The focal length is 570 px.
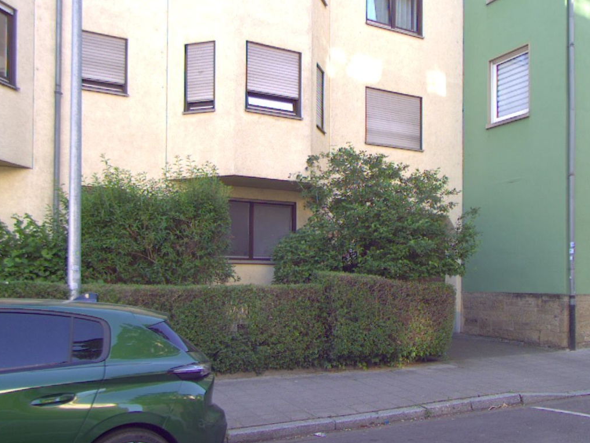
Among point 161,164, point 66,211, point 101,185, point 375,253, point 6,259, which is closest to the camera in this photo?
point 66,211

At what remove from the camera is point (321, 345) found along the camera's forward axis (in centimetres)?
894

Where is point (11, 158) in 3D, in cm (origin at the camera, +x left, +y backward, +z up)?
(473, -968, 101)

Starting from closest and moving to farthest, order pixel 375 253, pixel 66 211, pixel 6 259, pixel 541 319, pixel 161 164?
pixel 66 211 → pixel 6 259 → pixel 375 253 → pixel 161 164 → pixel 541 319

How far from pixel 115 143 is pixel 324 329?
514 centimetres

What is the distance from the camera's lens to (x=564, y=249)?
12053 mm

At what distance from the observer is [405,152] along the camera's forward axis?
45.8 ft

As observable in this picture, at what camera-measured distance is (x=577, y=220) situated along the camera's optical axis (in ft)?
40.5

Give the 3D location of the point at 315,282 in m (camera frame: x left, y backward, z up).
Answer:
(-0.33, -8.84, -0.92)

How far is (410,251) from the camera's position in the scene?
32.7ft

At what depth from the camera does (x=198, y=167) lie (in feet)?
35.7

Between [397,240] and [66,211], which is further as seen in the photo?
[397,240]

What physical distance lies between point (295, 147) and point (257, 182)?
3.79 feet

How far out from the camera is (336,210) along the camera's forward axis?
10.4m

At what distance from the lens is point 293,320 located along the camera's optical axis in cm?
863

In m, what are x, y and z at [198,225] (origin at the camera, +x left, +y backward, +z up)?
(1.53, -9.15, -0.08)

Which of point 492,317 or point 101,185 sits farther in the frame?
point 492,317

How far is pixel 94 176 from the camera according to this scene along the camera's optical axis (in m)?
10.5

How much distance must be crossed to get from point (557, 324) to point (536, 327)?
561 mm

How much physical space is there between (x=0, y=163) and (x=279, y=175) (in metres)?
4.89

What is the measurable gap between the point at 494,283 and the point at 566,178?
287 cm

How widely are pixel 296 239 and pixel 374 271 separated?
1.49m

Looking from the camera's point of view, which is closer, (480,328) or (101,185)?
(101,185)
